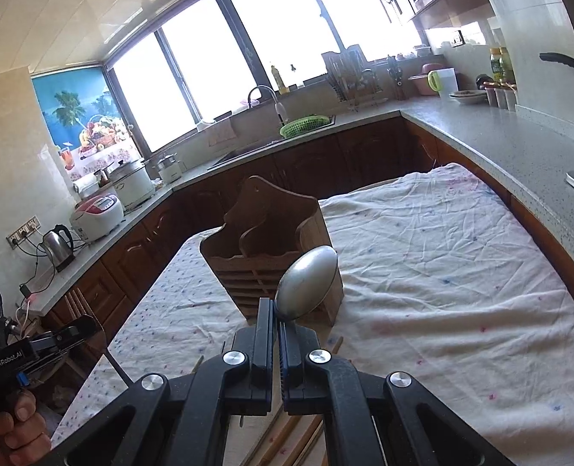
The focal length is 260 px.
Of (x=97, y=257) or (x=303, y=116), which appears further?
(x=303, y=116)

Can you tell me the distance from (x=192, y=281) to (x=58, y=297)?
775mm

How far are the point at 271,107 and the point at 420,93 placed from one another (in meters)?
1.013

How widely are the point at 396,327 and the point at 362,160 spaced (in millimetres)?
1145

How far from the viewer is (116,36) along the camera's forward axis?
149.3cm

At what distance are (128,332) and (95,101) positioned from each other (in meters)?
2.320

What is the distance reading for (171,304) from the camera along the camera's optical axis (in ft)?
1.586

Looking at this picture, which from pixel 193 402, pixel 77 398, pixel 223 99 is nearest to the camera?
pixel 193 402

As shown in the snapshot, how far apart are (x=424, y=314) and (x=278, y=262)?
0.585ft

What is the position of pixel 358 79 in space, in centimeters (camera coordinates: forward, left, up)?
(134.5, -43.7, 91.3)

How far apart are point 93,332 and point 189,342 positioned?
21.1cm

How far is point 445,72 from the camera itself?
90.4 cm

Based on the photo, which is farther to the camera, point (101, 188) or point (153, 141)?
point (153, 141)

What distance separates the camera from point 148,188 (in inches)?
63.03

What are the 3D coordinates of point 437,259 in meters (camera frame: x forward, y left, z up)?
(0.327, -0.212, -0.036)

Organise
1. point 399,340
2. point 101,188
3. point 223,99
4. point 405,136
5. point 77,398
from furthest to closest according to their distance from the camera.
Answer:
point 223,99 > point 101,188 > point 405,136 > point 77,398 > point 399,340

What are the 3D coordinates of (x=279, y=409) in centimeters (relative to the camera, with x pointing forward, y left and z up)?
(23.0, 0.5, -18.3)

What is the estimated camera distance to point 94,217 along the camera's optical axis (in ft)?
3.560

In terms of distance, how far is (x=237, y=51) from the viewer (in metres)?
1.695

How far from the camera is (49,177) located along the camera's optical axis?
1.171m

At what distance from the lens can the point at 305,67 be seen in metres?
1.667

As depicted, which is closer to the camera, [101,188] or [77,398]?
[77,398]

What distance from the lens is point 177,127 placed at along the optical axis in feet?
6.922
